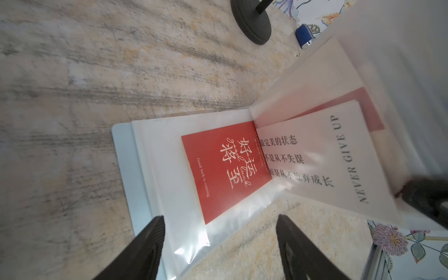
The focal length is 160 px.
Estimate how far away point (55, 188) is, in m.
0.113
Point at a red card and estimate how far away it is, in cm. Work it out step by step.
Location: (224, 153)
Opposite edges: (218, 128), (238, 201)
Span in the image = sqrt((238 - 218)^2 + (201 - 128)^2) = 76 px
Real span: about 9.5 cm
Depth = focal length * real span / span in the image = 160 * 9.5 / 76 = 20.0 cm
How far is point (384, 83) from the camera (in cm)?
10.7
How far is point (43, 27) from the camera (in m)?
0.129
